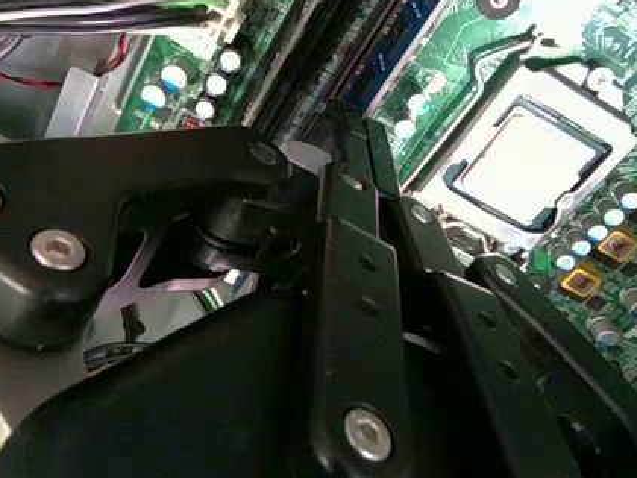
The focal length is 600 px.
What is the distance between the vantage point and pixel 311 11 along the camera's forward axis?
0.492 ft

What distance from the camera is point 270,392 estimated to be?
75mm

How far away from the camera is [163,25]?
137 mm

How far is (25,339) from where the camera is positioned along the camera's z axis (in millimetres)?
73

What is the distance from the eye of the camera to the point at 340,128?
0.152 meters

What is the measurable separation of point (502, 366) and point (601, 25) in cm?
12.0

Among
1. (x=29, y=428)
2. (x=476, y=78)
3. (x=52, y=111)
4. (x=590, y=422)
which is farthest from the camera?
(x=52, y=111)

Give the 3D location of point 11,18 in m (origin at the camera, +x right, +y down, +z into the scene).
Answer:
(-0.065, -0.046, 0.120)

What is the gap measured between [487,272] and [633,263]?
0.115m

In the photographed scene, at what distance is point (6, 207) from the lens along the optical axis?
7.6 cm

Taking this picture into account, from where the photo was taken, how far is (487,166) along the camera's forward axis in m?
0.188

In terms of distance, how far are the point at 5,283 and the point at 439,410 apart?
59 millimetres

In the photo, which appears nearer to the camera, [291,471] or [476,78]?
[291,471]

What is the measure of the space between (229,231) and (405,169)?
9.8 centimetres

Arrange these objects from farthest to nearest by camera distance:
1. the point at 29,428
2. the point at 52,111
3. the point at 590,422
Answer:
1. the point at 52,111
2. the point at 590,422
3. the point at 29,428

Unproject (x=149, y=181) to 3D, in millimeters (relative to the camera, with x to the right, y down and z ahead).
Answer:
(-27, -9, 93)

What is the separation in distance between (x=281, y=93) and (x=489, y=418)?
12.1cm

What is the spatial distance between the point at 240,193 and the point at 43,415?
0.056m

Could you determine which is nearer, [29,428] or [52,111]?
[29,428]

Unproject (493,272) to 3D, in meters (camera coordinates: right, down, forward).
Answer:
(0.036, 0.007, 0.126)

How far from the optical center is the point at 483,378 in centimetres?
8.5

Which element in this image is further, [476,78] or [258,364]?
[476,78]

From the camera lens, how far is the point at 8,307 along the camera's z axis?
2.75 inches
